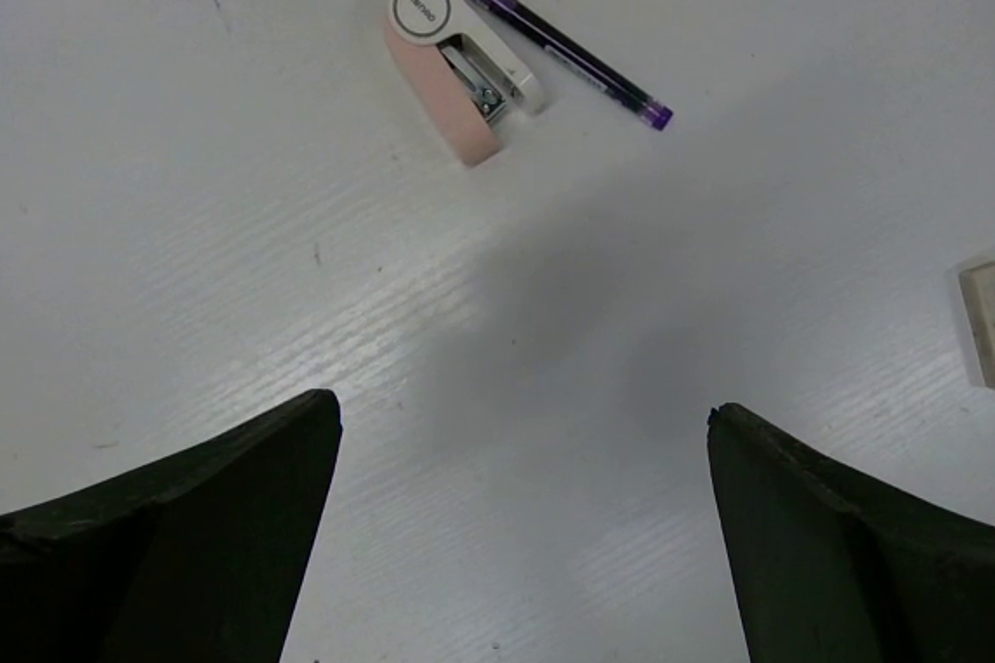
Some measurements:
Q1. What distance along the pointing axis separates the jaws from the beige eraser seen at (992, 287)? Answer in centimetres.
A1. ~12.0 centimetres

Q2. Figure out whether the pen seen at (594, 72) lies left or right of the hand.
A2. right

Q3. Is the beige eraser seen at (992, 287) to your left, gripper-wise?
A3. nope

